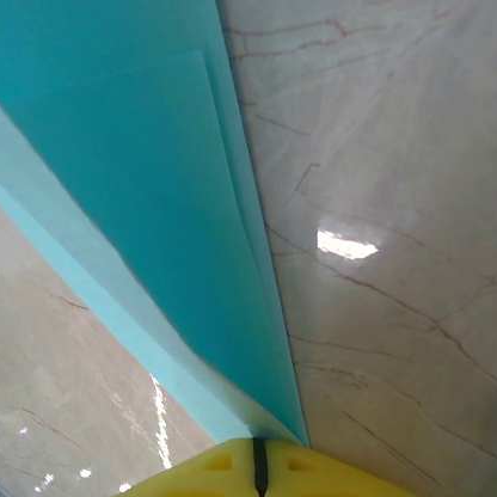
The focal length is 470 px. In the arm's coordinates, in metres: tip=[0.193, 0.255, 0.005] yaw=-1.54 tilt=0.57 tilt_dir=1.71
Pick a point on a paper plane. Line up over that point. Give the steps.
Paper plane: pixel (155, 215)
Where the gripper would land: (268, 460)
Offset right in the image ~ -0.022 m
Offset up in the image ~ 0.048 m
Image right, in the arm's axes = (cos(yaw), sin(yaw)) = (cos(-1.54), sin(-1.54)) = (0.031, -1.000)
Image up, in the arm's axes = (-sin(yaw), cos(yaw)) = (1.000, 0.031)
Move = offset right * image right + offset up * image up = -0.022 * (0.031, -1.000) + 0.048 * (1.000, 0.031) = (0.047, 0.023) m
New position = tip + move = (0.193, 0.255) + (0.047, 0.023) = (0.240, 0.278) m
Length of the move = sqrt(0.047**2 + 0.023**2) = 0.052 m
Lined up already (within 0.02 m)? 0.052 >= 0.02, so no
